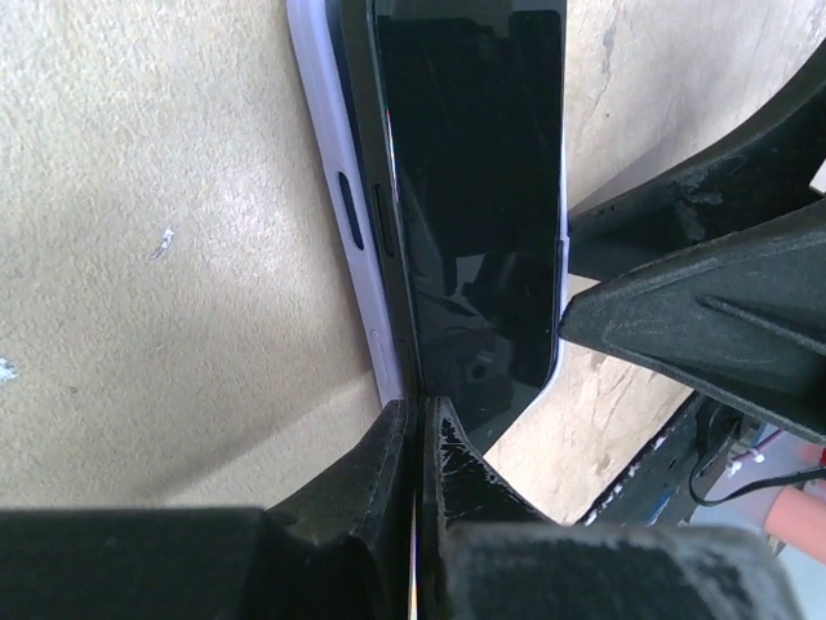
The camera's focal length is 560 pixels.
<question>How far forward, along the gripper's axis, is the glossy black slab phone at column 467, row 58 from the tips of the jaws, in millimeters? Roughly is fine. Just the number.</question>
<answer>48</answer>
<question>I need to line up with the glossy black slab phone. How far sideways, in millimeters? Roughly is fine. Just the number. Count right as positive.</question>
<answer>+12</answer>
